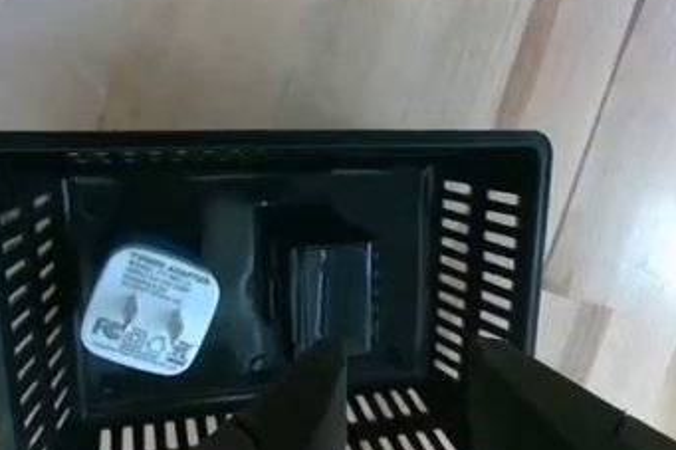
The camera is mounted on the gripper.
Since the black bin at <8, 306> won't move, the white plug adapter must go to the left in the image to meet it.
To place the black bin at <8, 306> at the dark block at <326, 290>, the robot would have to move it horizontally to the right in the image.
